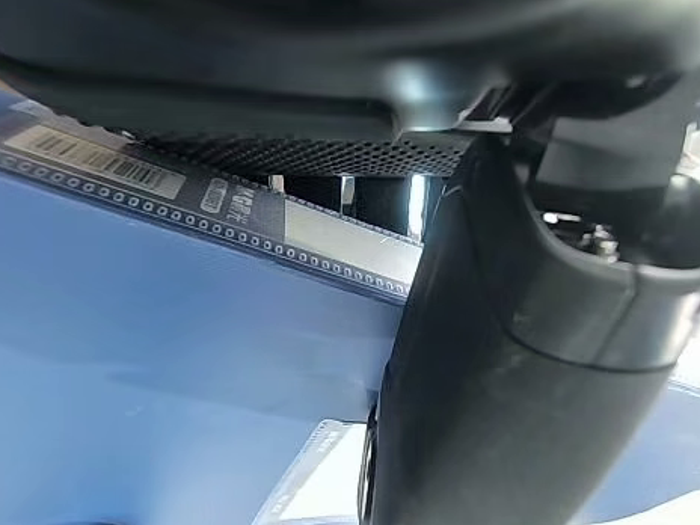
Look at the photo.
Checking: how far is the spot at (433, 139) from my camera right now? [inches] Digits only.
3.0
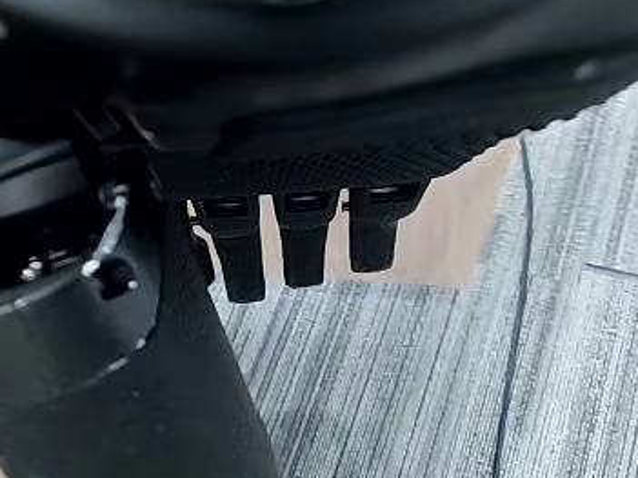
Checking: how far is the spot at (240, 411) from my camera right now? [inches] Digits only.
3.6
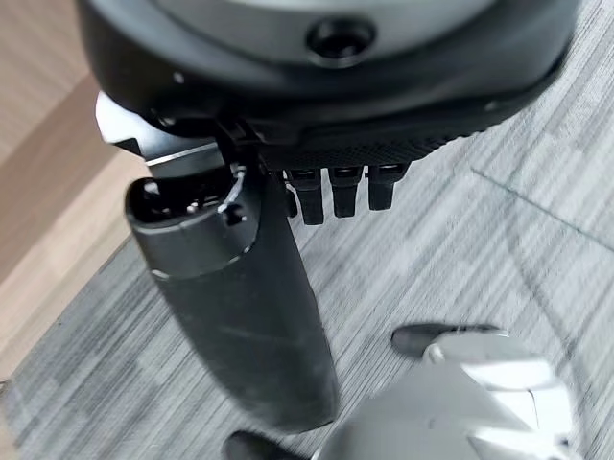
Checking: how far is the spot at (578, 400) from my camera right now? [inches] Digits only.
20.1
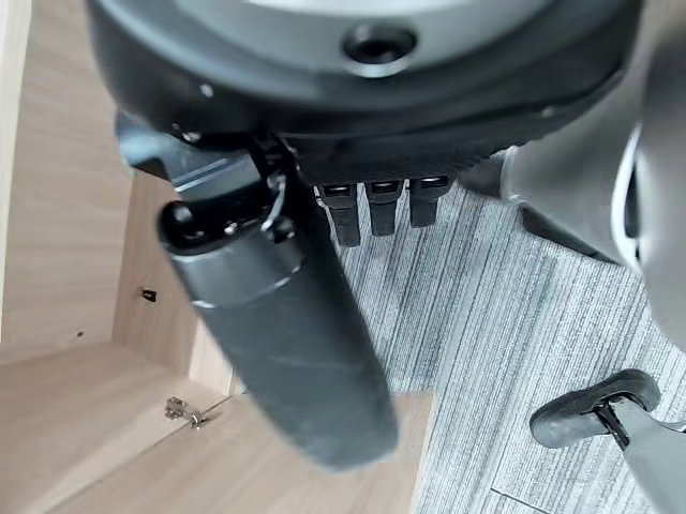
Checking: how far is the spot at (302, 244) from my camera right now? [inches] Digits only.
2.4
